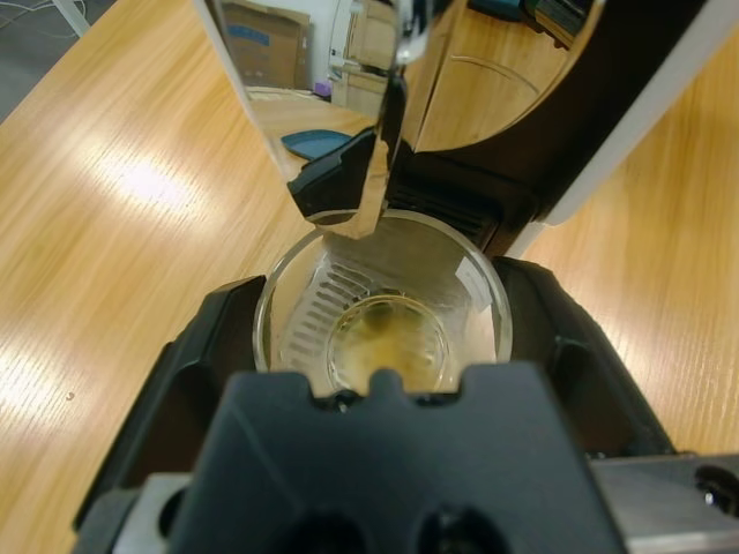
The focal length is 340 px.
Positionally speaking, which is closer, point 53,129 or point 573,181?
point 573,181

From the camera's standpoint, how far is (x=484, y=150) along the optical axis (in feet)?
0.27

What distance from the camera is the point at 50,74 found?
11.19 inches

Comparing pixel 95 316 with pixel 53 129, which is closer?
pixel 95 316

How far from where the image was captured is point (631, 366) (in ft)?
0.63

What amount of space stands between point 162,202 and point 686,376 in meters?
0.34

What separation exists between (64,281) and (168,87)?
0.17 meters

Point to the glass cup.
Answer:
[381, 335]

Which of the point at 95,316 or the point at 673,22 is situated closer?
the point at 673,22

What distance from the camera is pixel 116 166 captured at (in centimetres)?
24.9

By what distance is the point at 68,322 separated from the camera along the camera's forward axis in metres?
0.21

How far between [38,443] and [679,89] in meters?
0.31

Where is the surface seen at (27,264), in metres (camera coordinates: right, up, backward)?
(-0.239, 0.023, -0.228)

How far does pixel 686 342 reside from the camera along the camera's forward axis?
0.20 m

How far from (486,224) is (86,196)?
0.28 meters

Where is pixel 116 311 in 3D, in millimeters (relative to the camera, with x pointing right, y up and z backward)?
(-165, -7, -215)

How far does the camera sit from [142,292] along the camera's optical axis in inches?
8.59

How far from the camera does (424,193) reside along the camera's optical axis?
0.341 feet
